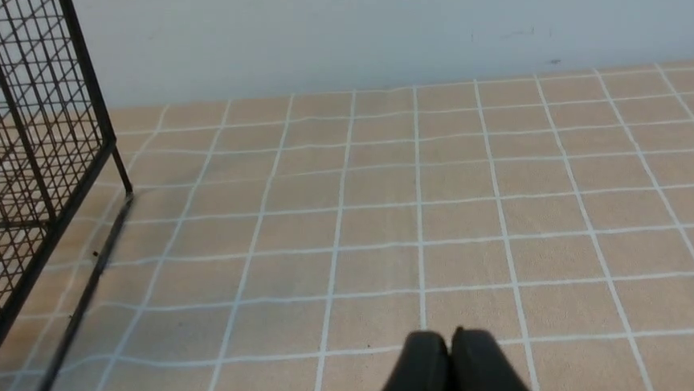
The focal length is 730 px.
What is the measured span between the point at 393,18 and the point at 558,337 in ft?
1.095

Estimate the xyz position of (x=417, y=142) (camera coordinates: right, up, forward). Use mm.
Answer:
(50, 38, 519)

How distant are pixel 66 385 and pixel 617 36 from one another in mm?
479

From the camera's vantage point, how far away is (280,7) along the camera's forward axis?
0.590 meters

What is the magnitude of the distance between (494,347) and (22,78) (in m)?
0.616

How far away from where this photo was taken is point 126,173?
0.493 m

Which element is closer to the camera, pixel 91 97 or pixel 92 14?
pixel 91 97

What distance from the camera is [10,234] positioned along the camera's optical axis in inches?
17.36

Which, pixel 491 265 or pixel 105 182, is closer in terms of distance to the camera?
pixel 491 265

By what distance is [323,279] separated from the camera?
0.403 m

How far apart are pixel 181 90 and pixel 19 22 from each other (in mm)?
128

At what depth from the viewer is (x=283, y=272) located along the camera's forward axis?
0.414m

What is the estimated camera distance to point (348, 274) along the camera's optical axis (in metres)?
0.404

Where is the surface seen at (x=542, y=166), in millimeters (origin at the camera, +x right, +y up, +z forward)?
(128, 19, 469)

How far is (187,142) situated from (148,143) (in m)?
0.030

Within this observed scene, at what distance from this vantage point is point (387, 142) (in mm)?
524

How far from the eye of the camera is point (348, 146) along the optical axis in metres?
0.527

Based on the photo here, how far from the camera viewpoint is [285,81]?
62.7 cm

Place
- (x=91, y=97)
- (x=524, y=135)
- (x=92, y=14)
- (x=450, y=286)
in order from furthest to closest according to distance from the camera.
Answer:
(x=92, y=14), (x=524, y=135), (x=91, y=97), (x=450, y=286)

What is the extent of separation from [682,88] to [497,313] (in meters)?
0.290

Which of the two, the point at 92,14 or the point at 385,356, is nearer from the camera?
the point at 385,356

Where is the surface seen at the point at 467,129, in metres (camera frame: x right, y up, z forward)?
(0.088, 0.049, 0.526)

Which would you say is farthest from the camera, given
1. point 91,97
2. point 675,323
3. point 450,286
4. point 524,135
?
point 524,135
